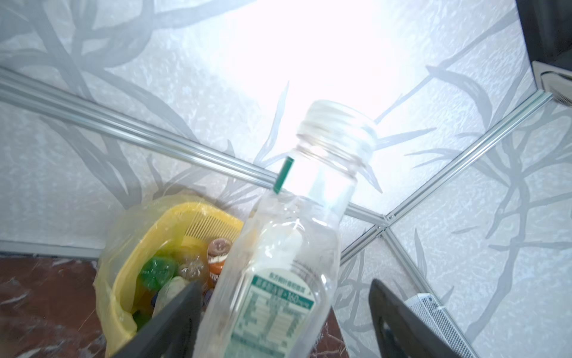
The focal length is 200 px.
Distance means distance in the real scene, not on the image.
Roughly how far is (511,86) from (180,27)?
2.610 feet

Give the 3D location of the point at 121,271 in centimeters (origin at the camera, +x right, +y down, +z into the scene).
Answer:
(-22.4, 12.0, 27.6)

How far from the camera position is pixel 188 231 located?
0.47 metres

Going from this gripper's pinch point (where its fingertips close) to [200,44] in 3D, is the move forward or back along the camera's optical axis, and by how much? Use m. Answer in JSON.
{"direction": "forward", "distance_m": 0.231}

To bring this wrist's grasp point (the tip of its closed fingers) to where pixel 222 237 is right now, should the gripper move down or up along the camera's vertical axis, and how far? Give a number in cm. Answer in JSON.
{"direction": "down", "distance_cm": 8.3}

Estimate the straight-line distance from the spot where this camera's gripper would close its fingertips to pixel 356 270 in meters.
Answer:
0.91

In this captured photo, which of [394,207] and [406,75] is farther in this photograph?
[394,207]

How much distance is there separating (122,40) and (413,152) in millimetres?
714

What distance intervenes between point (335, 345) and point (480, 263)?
0.55m

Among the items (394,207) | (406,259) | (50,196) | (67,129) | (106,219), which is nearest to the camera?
(67,129)

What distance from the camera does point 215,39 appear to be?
325mm

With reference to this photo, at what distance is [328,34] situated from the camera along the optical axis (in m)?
0.35

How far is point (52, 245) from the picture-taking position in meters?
0.49

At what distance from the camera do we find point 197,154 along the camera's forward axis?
429 mm

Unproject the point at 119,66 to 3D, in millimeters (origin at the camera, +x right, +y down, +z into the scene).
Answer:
(-262, -166, 318)

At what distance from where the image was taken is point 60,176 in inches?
15.75

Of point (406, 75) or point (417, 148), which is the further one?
point (417, 148)

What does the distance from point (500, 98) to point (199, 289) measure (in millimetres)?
820

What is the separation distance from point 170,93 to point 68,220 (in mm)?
395

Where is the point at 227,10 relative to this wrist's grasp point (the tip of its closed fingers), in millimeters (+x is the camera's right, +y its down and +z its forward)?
(-88, -289, 212)

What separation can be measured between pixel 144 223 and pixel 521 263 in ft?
2.93

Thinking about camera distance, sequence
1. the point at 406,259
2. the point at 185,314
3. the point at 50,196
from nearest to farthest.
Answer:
the point at 185,314, the point at 50,196, the point at 406,259

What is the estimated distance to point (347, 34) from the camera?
361 millimetres

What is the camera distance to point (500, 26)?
0.42m

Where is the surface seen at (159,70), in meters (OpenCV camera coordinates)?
(-0.209, -0.168, 0.334)

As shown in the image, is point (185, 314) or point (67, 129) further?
point (67, 129)

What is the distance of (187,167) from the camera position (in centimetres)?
46.0
